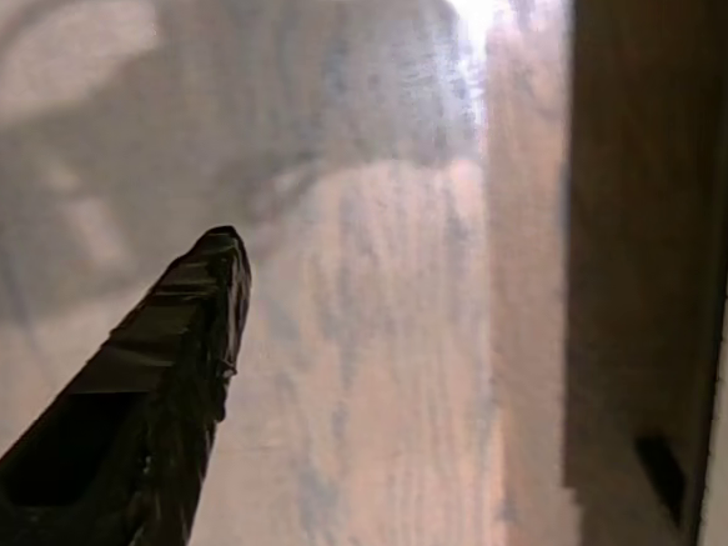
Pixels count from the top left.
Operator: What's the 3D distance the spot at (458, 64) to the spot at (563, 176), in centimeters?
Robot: 8.4 cm
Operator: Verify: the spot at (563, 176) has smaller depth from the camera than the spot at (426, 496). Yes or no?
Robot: yes
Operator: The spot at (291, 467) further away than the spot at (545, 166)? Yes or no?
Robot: yes
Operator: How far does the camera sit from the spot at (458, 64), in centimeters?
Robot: 41.4 cm
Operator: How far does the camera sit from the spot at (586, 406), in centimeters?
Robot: 49.6 cm
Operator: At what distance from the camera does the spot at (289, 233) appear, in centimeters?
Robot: 45.2 cm
